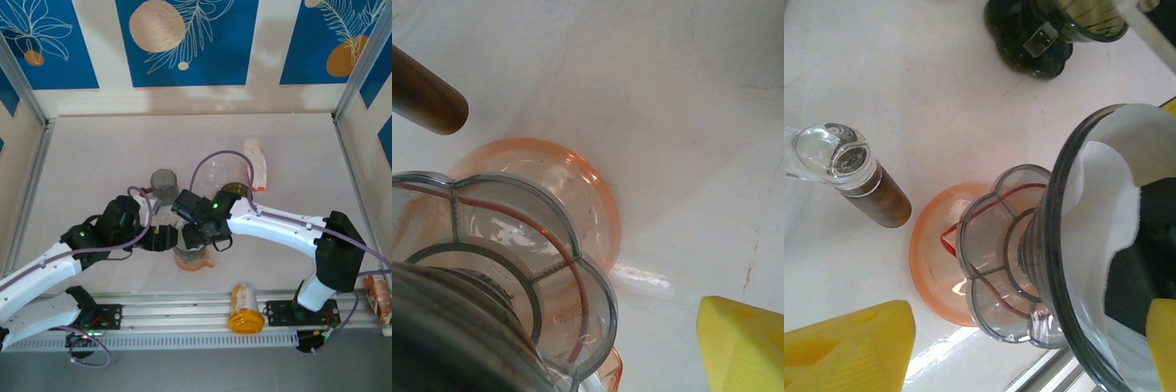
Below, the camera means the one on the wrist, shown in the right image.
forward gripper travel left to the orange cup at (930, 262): 11.3 cm.
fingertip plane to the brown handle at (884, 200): 6.4 cm.
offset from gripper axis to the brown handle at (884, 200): 6.7 cm left; 0.5 cm up.
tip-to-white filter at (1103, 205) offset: 2.6 cm right; 2.0 cm up; 3.1 cm forward.
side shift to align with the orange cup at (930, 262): 6.8 cm left.
